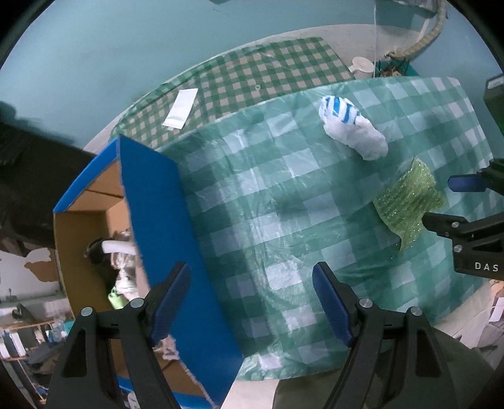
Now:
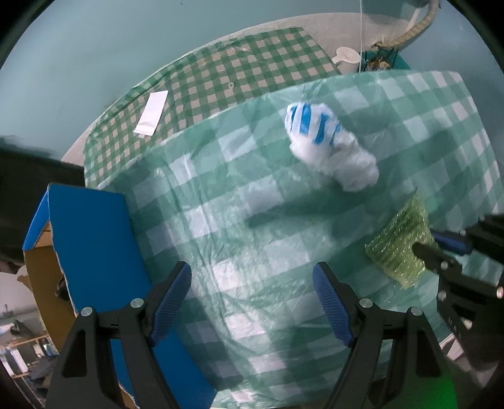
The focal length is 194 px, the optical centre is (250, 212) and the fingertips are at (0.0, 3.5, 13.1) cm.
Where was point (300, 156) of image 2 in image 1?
[332, 133]
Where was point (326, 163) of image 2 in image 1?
[351, 137]
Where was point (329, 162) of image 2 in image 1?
[352, 136]
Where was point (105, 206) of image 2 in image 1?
[162, 168]
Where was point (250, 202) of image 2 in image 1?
[292, 167]
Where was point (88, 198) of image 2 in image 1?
[150, 157]
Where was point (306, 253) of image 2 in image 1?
[337, 208]
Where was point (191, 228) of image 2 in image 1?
[242, 187]
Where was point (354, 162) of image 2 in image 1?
[370, 136]
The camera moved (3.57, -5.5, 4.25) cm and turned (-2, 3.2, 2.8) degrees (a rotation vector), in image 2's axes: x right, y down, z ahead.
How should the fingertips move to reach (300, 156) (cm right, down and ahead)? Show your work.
Same point in image 1: (332, 133)
Lens distortion: too large to triangulate
Estimated depth ~ 15.3 cm
Right of the camera ~ 4.1 cm
Down from the camera ~ -4.7 cm
From the fingertips = (right, down, depth) - fingertips = (4.1, -4.7, 15.3) - (0.0, 3.5, 13.1) = (4.1, -8.2, 2.2) cm
Between the fingers? no
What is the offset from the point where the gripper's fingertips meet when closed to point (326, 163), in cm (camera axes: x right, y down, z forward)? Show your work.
Same point in image 1: (351, 137)
Lens distortion: too large to triangulate
Estimated depth ~ 14.2 cm
Right of the camera ~ 6.0 cm
Down from the camera ~ -3.8 cm
From the fingertips = (right, down, depth) - fingertips = (6.0, -3.8, 14.2) - (0.0, 3.5, 13.1) = (6.0, -7.3, 1.1) cm
Between the fingers? no
